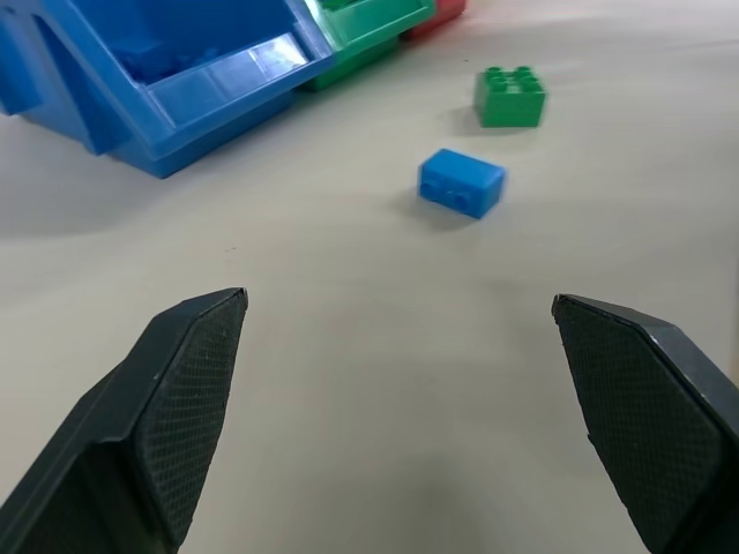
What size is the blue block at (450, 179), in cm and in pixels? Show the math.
Actual size ~ 3.5 cm
Edge pixels: (420, 170), (499, 196)
Size in pixels = sqrt((499 - 420)**2 + (196 - 170)**2) = 83 px
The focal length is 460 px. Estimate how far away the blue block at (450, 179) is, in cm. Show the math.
Depth = focal length * actual size / size in pixels = 460 * 3.5 / 83 = 19.4 cm
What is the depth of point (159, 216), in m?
0.20
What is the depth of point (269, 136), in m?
0.25
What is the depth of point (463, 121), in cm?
25.7
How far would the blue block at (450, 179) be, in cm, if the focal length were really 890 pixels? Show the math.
Depth = focal length * actual size / size in pixels = 890 * 3.5 / 83 = 37.5 cm
